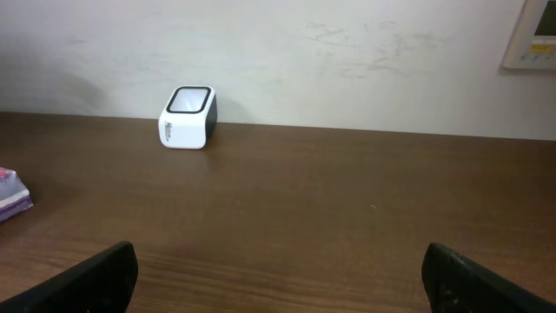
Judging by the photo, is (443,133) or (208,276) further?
(443,133)

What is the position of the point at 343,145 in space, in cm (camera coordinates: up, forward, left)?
(1.9, 54.5, -13.1)

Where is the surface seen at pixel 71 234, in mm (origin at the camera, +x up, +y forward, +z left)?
(-96, 340, 248)

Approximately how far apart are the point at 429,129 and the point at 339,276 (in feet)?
1.44

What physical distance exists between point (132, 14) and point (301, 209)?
1.695ft

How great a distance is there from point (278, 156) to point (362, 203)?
0.582 feet

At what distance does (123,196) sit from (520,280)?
19.28 inches

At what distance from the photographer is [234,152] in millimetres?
524

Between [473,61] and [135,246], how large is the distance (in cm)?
63.0

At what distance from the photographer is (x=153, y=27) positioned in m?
0.57

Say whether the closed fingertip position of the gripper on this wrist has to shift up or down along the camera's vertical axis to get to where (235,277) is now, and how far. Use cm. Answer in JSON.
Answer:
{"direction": "down", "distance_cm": 8.9}

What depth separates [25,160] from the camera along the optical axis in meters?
0.50

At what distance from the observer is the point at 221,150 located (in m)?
0.53

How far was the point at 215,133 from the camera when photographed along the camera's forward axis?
23.36 inches

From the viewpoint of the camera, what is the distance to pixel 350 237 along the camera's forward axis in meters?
0.34

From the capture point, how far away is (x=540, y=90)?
0.53m

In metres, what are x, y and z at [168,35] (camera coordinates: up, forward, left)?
(0.246, 0.574, 0.218)

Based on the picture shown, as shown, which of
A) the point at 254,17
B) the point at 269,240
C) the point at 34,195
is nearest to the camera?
the point at 269,240

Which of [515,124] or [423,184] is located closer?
[423,184]

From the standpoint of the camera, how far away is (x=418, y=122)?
0.59 metres

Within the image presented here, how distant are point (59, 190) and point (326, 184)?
0.40 metres

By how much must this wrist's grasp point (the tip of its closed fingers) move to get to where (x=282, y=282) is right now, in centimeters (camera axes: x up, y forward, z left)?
(-9.2, 18.7, -0.8)

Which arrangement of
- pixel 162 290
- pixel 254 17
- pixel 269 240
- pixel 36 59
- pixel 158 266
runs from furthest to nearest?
pixel 36 59
pixel 254 17
pixel 269 240
pixel 158 266
pixel 162 290

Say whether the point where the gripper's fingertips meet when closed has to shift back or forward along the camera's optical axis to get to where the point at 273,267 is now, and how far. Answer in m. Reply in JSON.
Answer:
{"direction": "forward", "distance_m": 0.203}

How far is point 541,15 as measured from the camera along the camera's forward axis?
1.521 feet

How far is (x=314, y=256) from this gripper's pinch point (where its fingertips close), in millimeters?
232

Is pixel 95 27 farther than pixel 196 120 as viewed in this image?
Yes
